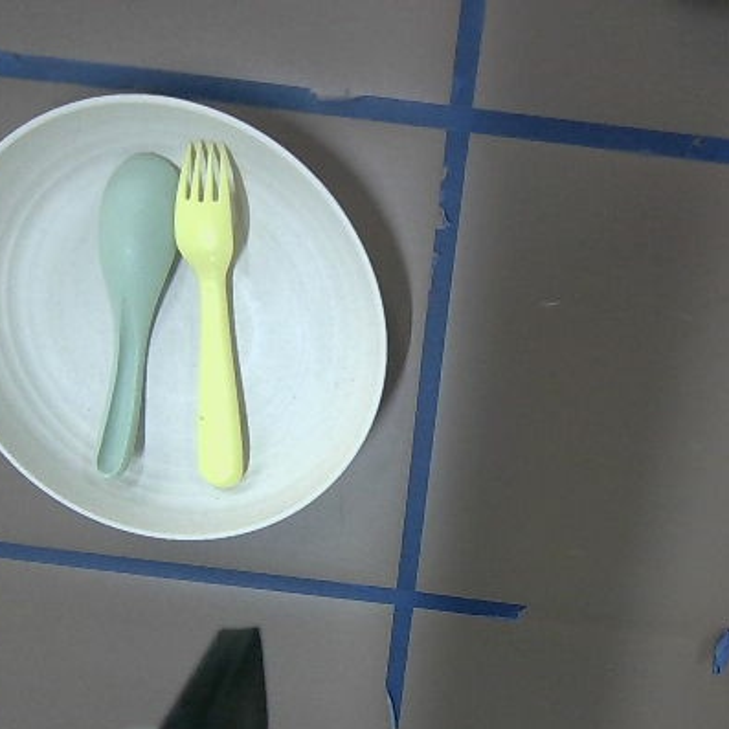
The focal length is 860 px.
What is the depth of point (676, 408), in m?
0.406
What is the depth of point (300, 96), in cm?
36.5
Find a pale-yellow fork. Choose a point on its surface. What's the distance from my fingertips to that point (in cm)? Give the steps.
Where the fingertips would meet: at (519, 646), depth ≈ 15.9 cm
Pale-yellow fork: at (215, 311), depth ≈ 38.8 cm
Forward = object depth − fingertip depth = 38.8 − 15.9 = 22.9 cm
Right of the fingertips ≈ -12.1 cm
Down from the fingertips ≈ -9.6 cm
Distance = √(forward² + right² + down²) = √(22.9² + (-12.1)² + (-9.6)²) = 27.6 cm
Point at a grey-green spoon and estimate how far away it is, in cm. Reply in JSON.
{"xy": [133, 292], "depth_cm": 38.1}
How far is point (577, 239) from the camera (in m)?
0.380
